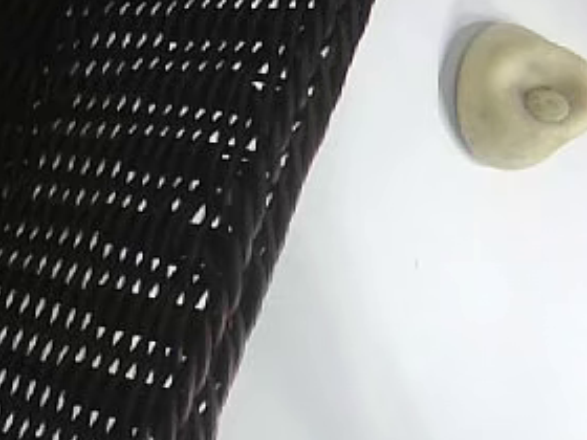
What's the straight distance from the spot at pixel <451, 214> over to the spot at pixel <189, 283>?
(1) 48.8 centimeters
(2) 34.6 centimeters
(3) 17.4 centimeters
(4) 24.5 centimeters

(4) 24.5 centimeters

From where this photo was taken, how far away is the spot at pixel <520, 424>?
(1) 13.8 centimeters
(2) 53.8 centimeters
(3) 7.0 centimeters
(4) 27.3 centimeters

(2) 53.8 centimeters

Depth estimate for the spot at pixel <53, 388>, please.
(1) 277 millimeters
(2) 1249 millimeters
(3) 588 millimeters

(1) 277 millimeters

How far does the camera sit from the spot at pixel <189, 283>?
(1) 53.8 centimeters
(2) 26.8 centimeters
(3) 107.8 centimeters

(2) 26.8 centimeters

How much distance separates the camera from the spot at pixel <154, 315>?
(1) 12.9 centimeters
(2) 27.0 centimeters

(2) 27.0 centimeters

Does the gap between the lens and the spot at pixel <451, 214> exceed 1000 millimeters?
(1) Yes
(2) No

(2) No

